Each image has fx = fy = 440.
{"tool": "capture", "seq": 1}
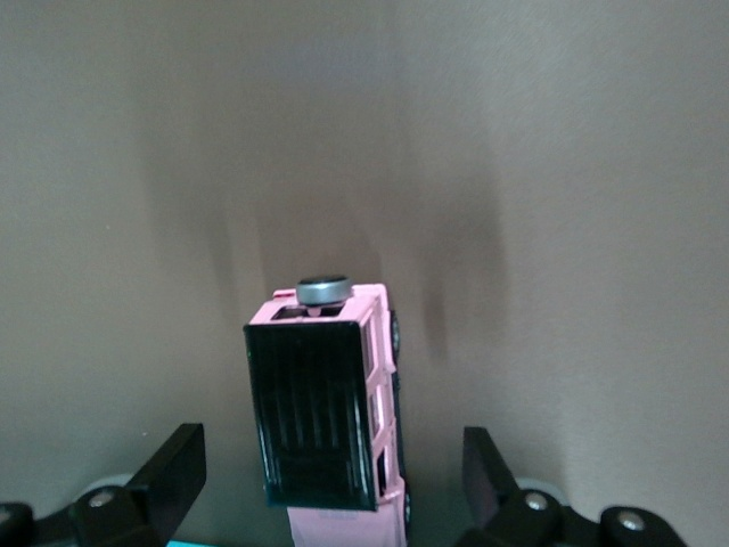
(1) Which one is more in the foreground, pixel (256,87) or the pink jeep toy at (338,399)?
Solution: The pink jeep toy at (338,399)
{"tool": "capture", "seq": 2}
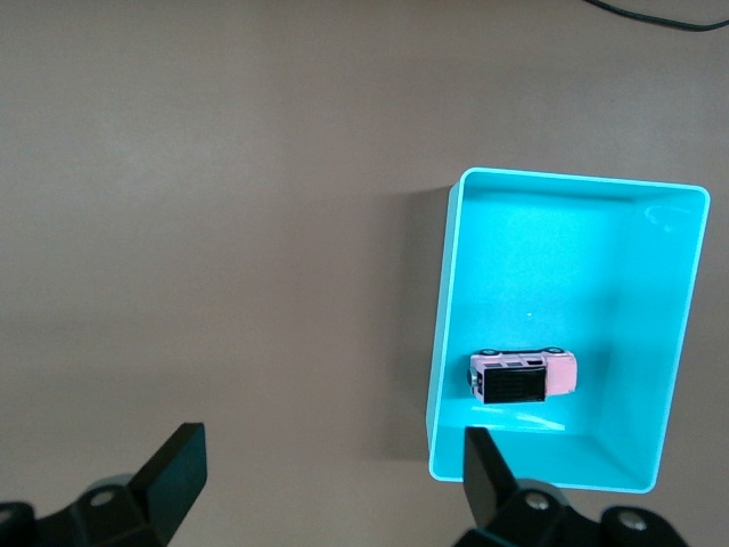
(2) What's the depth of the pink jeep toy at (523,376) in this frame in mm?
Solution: 491 mm
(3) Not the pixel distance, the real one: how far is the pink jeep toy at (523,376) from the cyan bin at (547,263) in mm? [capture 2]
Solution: 140 mm
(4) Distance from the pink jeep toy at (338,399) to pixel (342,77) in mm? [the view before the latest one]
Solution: 132 mm
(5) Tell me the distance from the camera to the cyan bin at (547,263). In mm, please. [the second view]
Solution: 529 mm
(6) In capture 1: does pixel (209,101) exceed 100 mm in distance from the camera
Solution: Yep
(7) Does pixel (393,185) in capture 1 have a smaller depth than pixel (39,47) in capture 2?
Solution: Yep
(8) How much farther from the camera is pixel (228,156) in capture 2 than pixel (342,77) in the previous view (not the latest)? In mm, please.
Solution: 323 mm
